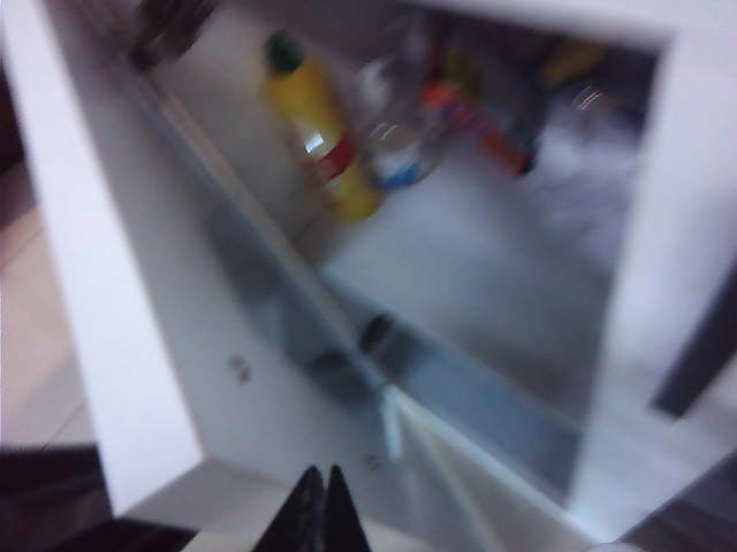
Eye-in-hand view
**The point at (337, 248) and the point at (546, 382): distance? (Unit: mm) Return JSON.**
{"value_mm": 270}

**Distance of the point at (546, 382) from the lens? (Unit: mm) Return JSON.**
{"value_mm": 481}

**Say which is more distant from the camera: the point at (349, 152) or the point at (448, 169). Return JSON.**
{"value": "point at (448, 169)"}

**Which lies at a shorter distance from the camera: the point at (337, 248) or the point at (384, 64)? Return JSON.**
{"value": "point at (384, 64)"}

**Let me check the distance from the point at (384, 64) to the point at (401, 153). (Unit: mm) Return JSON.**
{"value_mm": 104}

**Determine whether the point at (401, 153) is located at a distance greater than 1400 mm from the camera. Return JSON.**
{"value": false}

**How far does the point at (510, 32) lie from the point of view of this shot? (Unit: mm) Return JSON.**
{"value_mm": 532}

